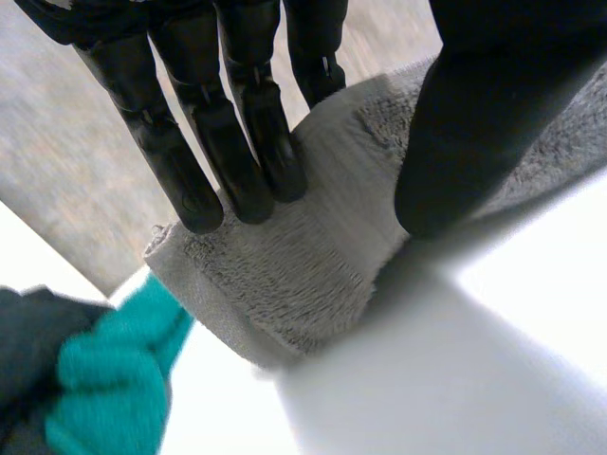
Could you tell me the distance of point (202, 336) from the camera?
0.246m

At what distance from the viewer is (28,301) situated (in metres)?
0.253

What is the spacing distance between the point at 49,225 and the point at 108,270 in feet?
0.348

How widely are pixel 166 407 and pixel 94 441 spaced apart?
0.038 metres

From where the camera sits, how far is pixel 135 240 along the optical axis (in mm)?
584

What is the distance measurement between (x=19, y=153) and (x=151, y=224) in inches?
7.83

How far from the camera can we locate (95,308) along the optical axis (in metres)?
0.297

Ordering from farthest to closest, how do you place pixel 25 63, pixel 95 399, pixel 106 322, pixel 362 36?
pixel 362 36 → pixel 25 63 → pixel 106 322 → pixel 95 399

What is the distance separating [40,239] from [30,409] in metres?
0.422

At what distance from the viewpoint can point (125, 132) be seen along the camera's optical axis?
1.786 ft

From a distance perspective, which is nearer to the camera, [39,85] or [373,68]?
[39,85]

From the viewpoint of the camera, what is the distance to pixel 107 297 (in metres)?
0.590

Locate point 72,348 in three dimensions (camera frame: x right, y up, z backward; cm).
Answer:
(-14.3, -7.3, -22.8)

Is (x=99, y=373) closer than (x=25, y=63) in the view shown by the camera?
Yes

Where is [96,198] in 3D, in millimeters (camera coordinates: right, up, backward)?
(-313, 48, -556)

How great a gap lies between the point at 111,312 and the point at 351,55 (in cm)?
52.2

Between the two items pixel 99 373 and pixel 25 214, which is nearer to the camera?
pixel 99 373

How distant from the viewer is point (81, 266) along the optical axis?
575 millimetres

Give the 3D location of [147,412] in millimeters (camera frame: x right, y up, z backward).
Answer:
(-89, -104, -210)

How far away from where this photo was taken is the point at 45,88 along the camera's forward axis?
1.661 feet

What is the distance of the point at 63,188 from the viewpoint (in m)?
0.541

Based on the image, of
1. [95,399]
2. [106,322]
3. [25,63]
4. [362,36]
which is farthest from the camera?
[362,36]

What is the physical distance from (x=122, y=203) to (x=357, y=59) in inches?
17.22
